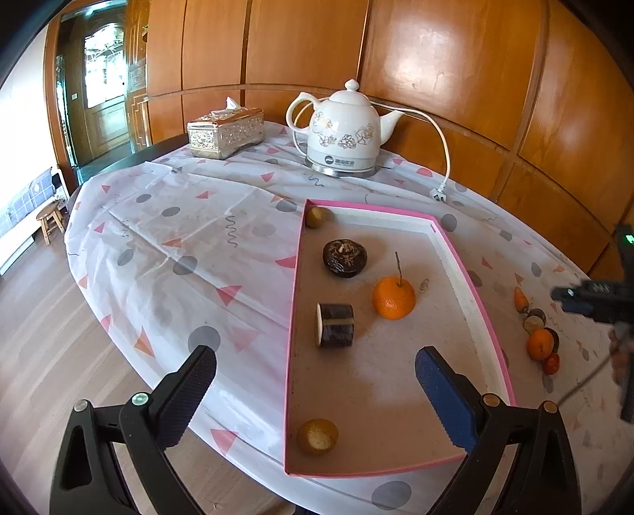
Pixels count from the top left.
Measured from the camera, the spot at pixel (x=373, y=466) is 0.131 m away.
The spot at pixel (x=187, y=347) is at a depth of 0.186 m.
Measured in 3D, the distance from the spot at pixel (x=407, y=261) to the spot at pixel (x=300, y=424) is 0.221 m.
